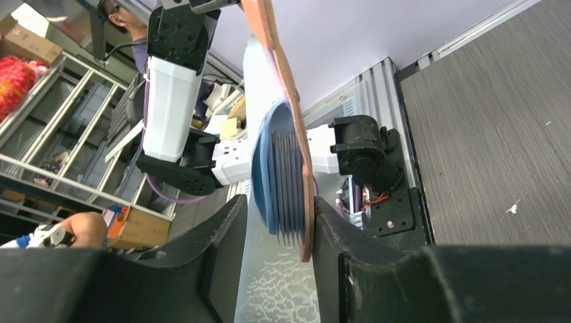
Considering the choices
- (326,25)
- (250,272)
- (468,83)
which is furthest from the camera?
(250,272)

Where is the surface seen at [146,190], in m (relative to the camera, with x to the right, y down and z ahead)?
(-1.708, 0.315, 3.660)

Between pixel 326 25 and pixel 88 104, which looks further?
pixel 88 104

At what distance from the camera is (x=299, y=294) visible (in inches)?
21.15

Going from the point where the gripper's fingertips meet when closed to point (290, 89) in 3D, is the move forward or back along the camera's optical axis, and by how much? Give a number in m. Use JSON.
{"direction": "back", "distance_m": 0.035}

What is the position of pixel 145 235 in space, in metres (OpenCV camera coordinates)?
(-1.575, 0.819, 3.353)

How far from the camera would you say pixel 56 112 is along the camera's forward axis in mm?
3401

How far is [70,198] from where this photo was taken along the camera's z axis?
3.268 metres

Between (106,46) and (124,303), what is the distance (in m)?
0.747

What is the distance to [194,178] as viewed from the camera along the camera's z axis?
441 millimetres

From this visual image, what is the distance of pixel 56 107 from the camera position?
344.4 cm

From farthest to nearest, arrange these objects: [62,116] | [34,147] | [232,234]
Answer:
[62,116] > [34,147] > [232,234]

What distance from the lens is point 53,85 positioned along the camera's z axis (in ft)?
11.504

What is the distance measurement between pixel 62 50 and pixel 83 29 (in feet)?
12.515

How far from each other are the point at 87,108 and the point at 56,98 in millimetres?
349

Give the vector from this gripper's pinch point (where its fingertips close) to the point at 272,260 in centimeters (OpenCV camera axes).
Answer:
(-1.8, 19.1, 48.8)

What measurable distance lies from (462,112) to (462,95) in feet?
0.112

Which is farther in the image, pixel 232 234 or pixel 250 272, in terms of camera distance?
pixel 250 272

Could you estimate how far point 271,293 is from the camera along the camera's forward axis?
0.590 meters

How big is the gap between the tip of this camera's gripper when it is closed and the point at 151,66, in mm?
244

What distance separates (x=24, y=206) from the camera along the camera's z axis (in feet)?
11.154

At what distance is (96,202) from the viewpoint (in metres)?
3.382

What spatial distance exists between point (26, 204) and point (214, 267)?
14.816 feet

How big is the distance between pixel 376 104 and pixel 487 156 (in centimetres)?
25.7

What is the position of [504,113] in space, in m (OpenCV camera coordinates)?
(0.318, -0.074, 0.412)

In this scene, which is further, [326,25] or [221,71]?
[221,71]

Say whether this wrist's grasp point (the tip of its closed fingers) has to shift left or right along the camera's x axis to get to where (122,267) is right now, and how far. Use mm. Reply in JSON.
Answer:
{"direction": "left", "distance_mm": 19}
